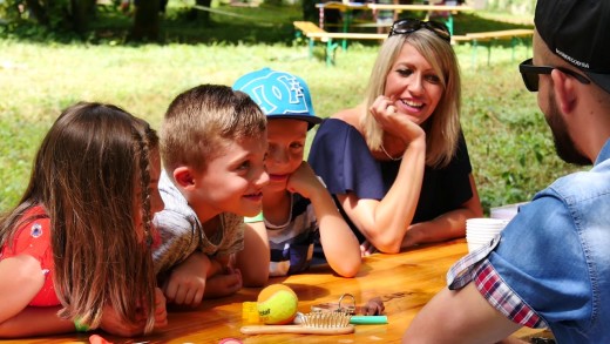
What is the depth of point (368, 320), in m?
2.578
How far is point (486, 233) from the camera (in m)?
3.070
